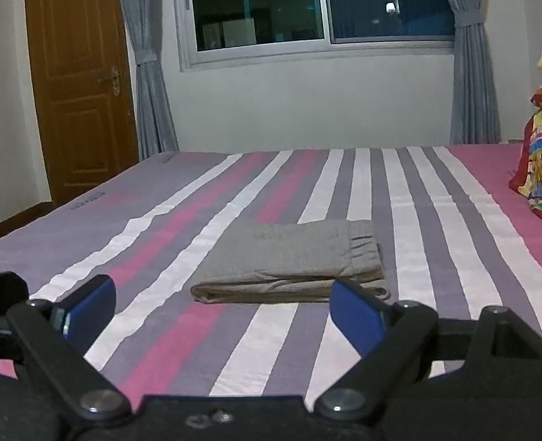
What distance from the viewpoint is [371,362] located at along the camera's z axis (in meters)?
0.070

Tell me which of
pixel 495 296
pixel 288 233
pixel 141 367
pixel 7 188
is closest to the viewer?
pixel 141 367

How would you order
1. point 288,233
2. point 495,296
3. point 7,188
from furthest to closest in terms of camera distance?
1. point 7,188
2. point 288,233
3. point 495,296

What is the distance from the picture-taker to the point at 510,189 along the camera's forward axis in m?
0.956

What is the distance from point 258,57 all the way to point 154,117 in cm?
69.8

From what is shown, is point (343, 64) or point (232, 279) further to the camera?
point (343, 64)

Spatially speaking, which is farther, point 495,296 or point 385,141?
point 385,141

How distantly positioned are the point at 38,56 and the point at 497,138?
299.3cm

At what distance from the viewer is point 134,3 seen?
2013 millimetres

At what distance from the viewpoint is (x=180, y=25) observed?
220.6cm

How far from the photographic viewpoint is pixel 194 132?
2386 millimetres

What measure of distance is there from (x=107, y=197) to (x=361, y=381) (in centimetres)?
122.2

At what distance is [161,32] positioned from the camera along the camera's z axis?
219.8cm

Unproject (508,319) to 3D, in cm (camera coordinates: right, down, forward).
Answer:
(5.5, 2.4, 8.2)

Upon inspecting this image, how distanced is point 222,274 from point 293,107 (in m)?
1.796

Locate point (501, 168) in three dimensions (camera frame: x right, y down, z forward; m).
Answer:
(0.735, -0.147, 1.143)

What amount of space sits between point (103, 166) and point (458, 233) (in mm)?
2344

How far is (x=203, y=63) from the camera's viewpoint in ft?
7.466

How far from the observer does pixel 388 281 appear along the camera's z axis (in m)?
0.629

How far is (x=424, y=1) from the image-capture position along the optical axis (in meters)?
1.978

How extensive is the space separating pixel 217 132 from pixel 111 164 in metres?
0.758

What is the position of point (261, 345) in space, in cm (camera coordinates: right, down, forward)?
(-1.0, 15.9, 50.6)
